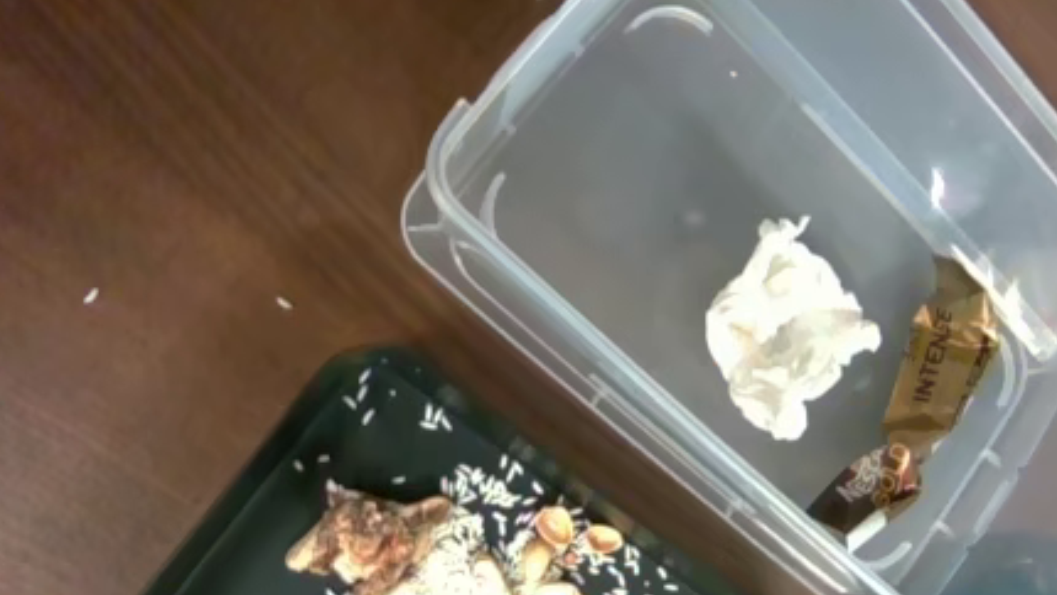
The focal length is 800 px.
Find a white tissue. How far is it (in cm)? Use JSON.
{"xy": [790, 330], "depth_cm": 34.7}
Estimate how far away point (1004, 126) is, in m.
0.33
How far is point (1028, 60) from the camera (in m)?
0.44
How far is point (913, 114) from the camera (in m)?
0.36
